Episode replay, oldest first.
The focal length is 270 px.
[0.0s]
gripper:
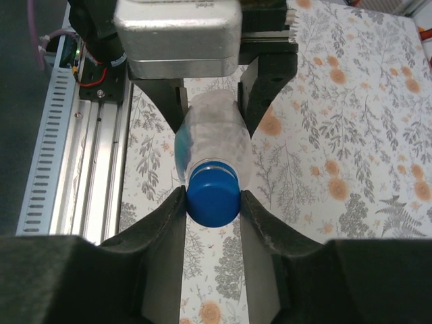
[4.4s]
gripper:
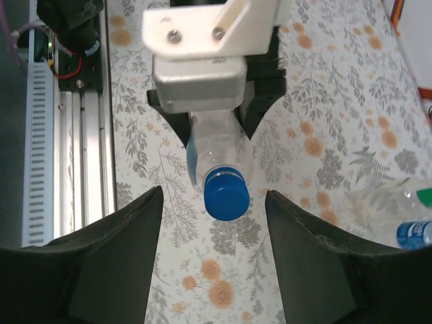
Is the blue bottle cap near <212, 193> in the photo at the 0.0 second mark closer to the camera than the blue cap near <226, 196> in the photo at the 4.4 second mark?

yes

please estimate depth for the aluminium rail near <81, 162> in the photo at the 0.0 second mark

roughly 41.1 cm

